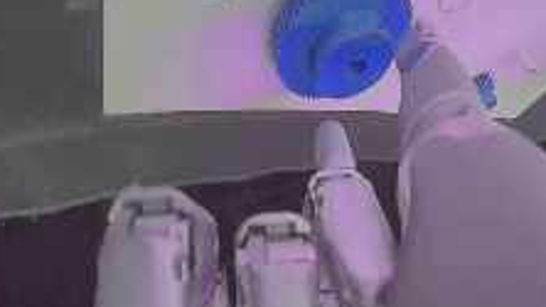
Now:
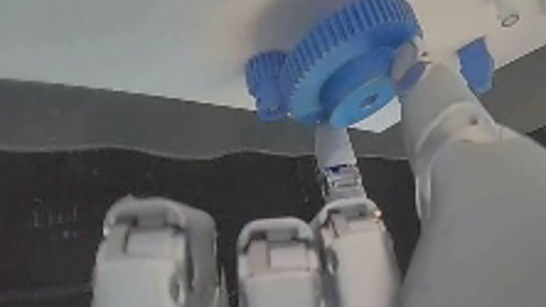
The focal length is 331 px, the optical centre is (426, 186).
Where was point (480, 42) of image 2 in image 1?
out of view
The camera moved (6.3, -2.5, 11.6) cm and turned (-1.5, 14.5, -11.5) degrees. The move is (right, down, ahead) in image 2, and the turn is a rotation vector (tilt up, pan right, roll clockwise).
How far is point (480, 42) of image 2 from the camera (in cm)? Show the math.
Match in image 1: out of view, so can't triangulate
Depth ≈ 19.8 cm
